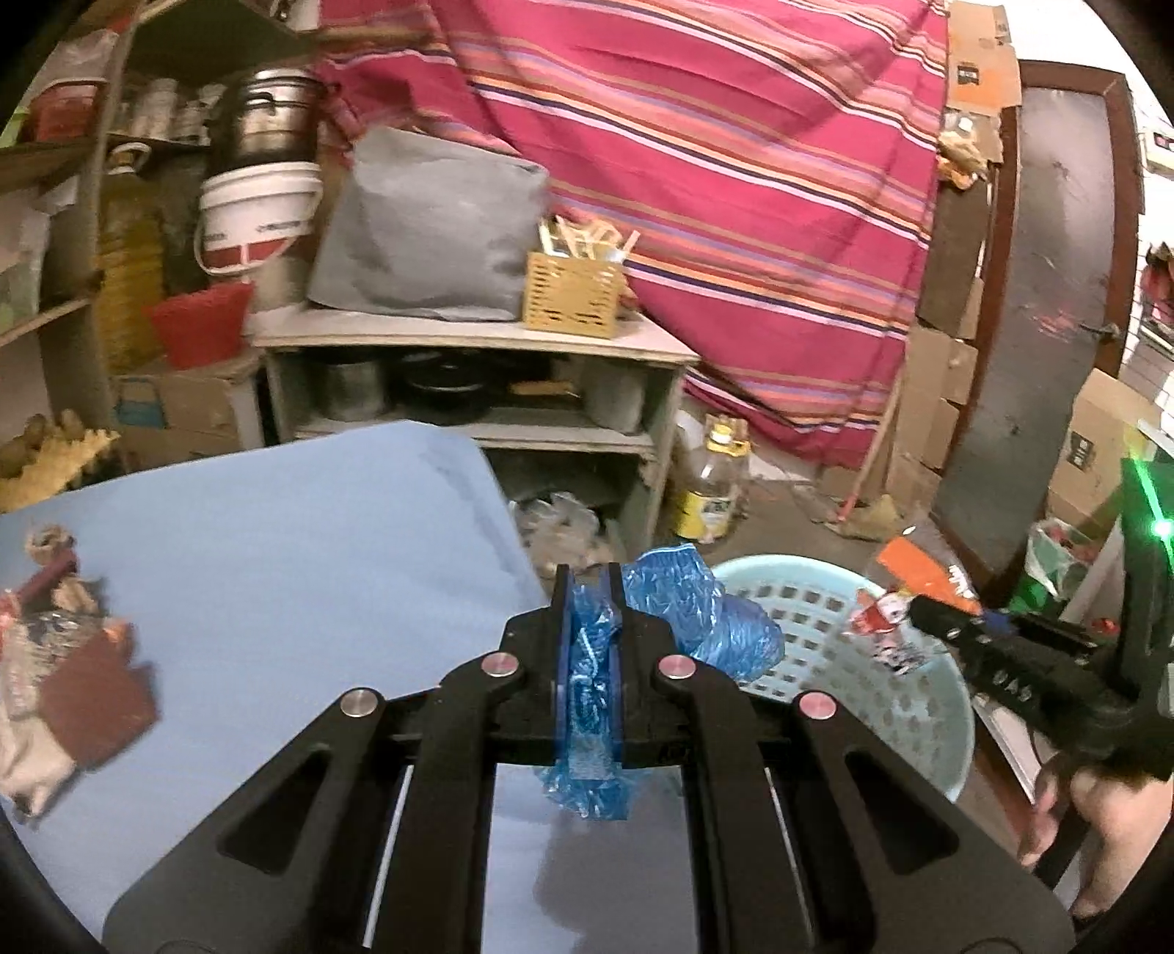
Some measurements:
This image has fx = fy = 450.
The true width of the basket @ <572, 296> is 6.1 inches.
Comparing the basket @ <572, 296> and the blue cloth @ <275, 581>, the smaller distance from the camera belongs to the blue cloth.
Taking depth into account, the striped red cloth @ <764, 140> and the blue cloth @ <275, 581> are 52.6 inches apart.
